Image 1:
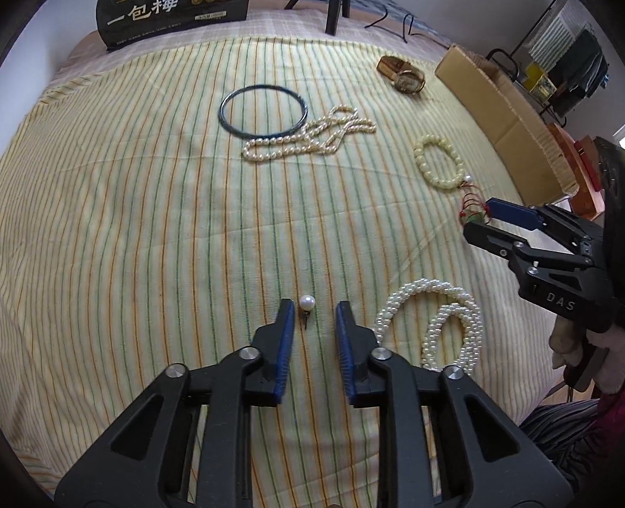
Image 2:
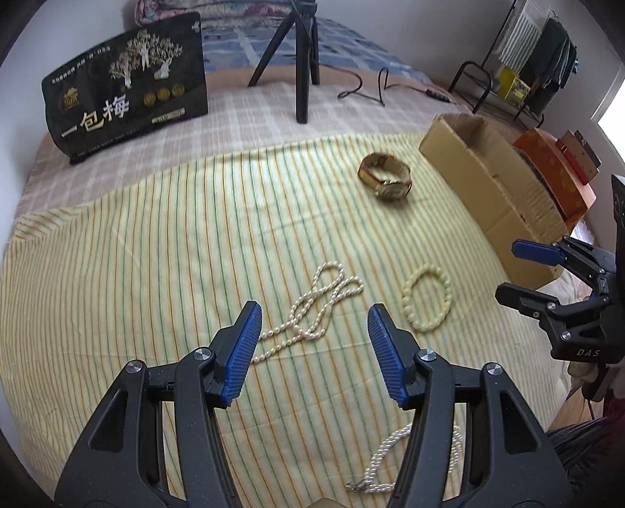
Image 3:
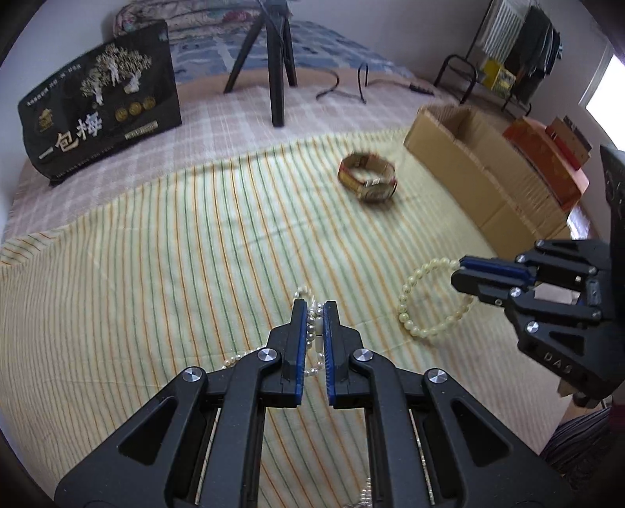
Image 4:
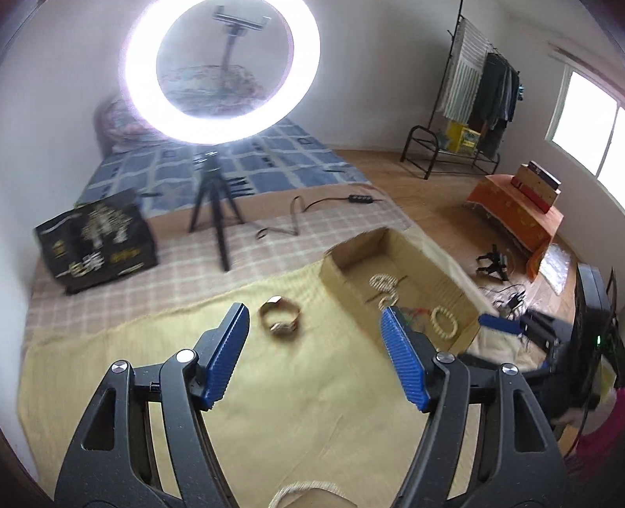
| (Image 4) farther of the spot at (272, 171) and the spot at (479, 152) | the spot at (479, 152) |
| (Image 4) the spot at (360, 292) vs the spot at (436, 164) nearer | the spot at (360, 292) |
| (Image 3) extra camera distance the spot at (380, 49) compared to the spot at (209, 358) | 111.4 cm |
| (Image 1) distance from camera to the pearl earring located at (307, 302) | 12.5 cm |
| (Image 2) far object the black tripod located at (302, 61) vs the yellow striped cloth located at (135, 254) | the black tripod |
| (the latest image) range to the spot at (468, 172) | 216.7 cm |
